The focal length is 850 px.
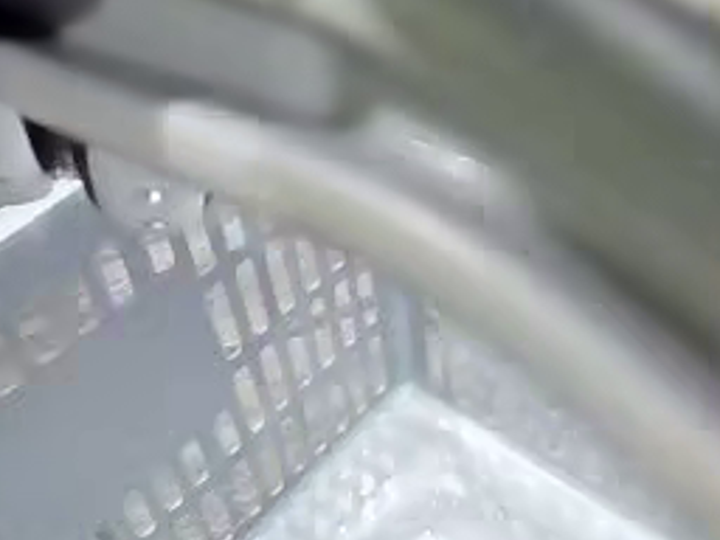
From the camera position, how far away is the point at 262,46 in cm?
6.1

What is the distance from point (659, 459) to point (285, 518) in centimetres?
28.6

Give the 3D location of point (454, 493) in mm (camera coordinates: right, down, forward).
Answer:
(32, 82, 334)

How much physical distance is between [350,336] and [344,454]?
0.06 meters

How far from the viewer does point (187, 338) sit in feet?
0.81

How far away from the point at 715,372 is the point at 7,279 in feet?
0.55

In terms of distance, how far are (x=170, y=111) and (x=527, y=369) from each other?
0.106 ft

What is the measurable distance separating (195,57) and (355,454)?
0.29 metres

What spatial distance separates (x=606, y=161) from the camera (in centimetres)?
5.8

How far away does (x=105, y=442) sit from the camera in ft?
0.79

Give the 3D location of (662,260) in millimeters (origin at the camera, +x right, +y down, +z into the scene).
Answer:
(18, -1, 57)

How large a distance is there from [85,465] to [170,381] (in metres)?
0.04

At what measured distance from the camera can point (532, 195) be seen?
2.33 inches

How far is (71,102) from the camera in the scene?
0.221ft

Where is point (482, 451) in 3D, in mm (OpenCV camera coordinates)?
(43, 67, 341)

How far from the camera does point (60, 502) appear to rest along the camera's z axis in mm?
237

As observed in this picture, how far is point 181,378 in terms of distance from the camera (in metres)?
0.25

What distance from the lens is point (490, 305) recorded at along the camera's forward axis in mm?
62
